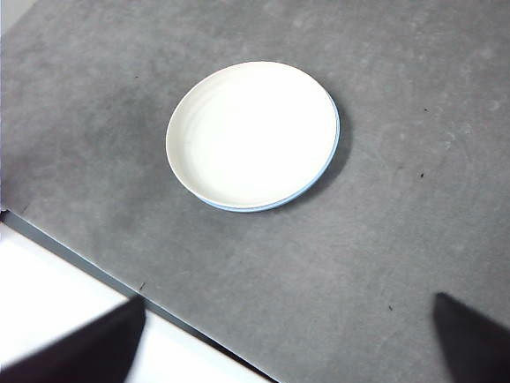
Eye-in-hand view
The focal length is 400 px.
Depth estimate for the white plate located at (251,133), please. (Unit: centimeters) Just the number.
48.7

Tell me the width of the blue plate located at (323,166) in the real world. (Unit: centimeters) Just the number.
19.8

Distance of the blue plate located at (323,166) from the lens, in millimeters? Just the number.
441

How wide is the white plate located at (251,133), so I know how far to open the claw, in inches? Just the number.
7.8

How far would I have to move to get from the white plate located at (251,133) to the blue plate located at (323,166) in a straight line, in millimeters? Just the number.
106

